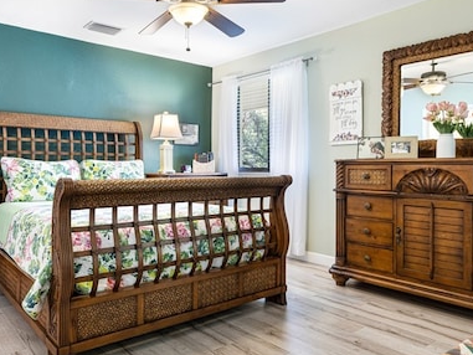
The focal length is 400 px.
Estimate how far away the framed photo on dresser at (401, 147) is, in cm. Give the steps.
Edges: (384, 147), (418, 147)
True size: about 29.4 cm
Size in the image = 418 - 384 = 34 px
Distance from the camera = focal length * true size / size in the image = 400 * 29.4 / 34 = 345.9 cm
